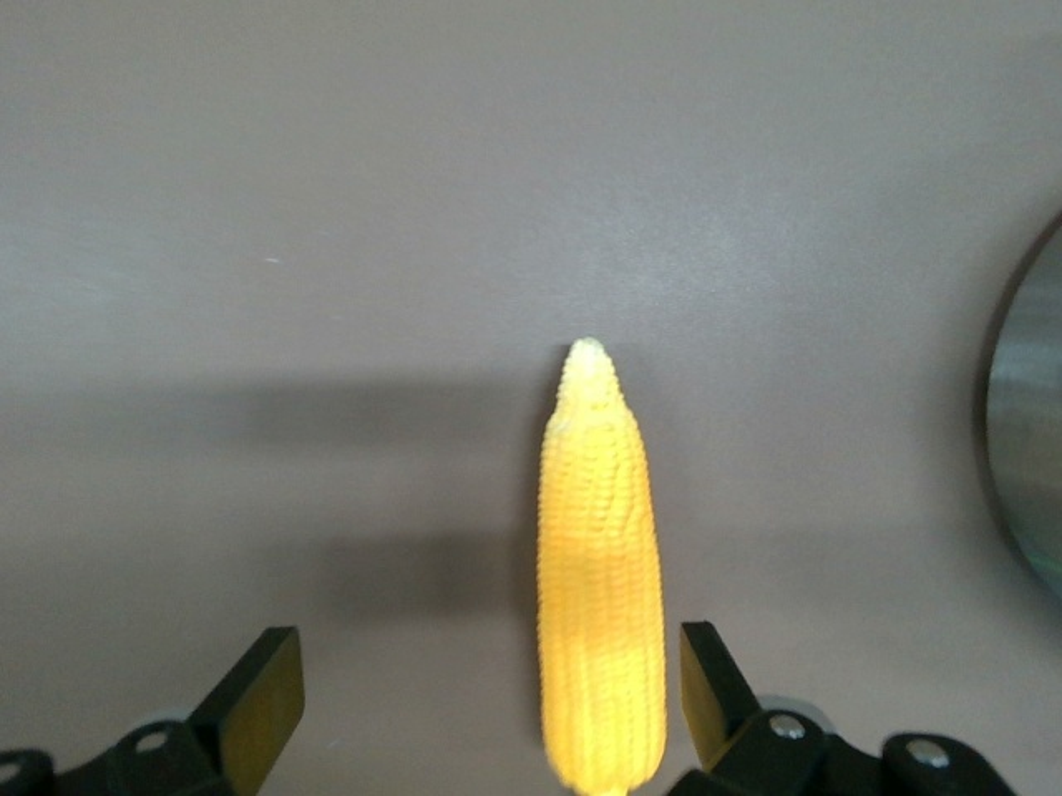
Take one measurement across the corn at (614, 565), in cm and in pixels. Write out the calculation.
Physical span ≈ 4.5 cm
Edge pixels: (539, 569), (658, 564)
Apparent span = √((658 − 539)² + (569 − 564)²) = 119 px
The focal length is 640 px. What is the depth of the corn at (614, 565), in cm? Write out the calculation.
Depth = focal length × physical span ÷ apparent span = 640 × 4.5 ÷ 119 = 24.2 cm
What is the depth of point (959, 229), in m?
0.265
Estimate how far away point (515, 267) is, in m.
0.264
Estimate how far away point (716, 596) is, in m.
0.280
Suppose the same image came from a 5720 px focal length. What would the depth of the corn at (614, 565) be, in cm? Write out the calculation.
Depth = focal length × physical span ÷ apparent span = 5720 × 4.5 ÷ 119 = 216.3 cm
